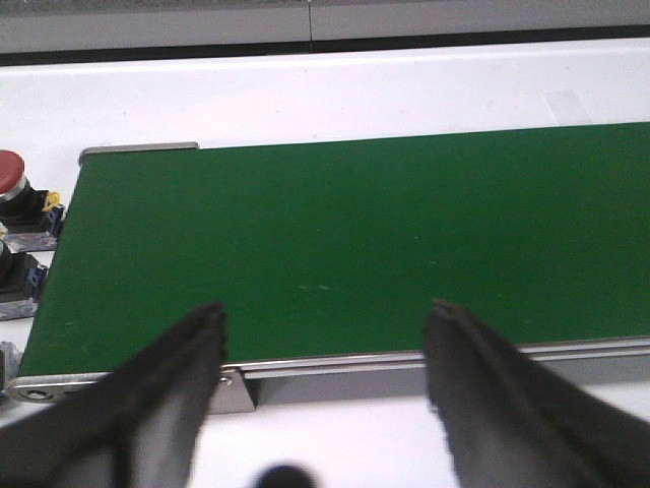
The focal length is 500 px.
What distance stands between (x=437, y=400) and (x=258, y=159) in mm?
238

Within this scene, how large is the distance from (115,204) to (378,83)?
278 mm

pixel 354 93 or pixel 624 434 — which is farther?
pixel 354 93

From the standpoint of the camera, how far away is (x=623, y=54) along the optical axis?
19.82 inches

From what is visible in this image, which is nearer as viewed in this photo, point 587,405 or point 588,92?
point 587,405

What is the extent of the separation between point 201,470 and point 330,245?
0.148 meters

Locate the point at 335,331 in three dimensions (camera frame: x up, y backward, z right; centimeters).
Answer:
(-5.6, -25.9, 0.5)

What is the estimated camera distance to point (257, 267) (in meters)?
0.283

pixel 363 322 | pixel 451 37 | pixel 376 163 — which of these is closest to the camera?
pixel 363 322

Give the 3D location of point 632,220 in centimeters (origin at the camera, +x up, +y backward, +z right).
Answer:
(0.2, -29.7, 18.0)

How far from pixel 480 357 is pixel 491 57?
1.557 ft

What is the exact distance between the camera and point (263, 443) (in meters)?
0.297

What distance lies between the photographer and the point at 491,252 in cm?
28.5

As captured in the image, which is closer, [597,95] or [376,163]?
[376,163]

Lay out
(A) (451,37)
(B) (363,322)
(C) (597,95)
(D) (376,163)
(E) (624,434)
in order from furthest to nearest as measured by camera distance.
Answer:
(A) (451,37) > (C) (597,95) > (D) (376,163) > (B) (363,322) > (E) (624,434)

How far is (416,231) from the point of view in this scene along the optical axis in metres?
0.296

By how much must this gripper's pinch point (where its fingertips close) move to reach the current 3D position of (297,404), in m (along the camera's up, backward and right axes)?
(-0.078, -0.194, -0.017)

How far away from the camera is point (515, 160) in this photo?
32.6 cm

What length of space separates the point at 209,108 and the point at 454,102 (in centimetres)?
22.6

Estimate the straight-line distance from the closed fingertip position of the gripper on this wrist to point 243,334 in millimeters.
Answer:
151

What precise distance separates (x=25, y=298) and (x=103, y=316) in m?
0.094

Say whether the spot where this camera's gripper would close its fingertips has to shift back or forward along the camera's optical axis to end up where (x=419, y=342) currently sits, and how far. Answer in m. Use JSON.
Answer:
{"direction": "forward", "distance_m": 0.139}

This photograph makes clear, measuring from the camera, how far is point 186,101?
0.469 metres

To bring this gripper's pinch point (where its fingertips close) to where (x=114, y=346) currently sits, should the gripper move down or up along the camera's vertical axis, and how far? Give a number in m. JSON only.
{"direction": "down", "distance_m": 0.030}

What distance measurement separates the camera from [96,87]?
481 mm

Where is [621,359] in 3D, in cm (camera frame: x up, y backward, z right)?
(-8.7, -32.5, 19.0)

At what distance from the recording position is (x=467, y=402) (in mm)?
98
